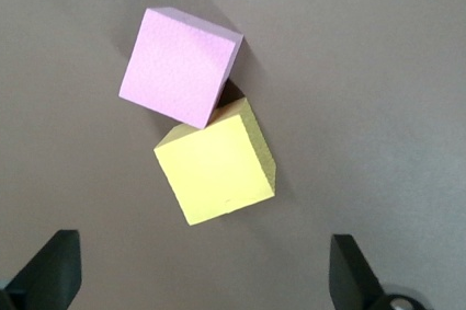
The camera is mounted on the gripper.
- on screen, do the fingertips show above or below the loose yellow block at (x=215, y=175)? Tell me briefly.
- In the image, the fingertips are below the loose yellow block at (x=215, y=175).
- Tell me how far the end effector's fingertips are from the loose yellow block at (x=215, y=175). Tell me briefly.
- Around 118 millimetres to the loose yellow block at (x=215, y=175).
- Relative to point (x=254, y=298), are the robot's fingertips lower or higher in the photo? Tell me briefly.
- The robot's fingertips are higher in the photo.
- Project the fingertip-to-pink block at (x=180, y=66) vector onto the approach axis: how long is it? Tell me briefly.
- About 108 millimetres along the axis.
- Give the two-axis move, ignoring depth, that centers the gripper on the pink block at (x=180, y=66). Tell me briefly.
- That's 22 millimetres left and 71 millimetres up.
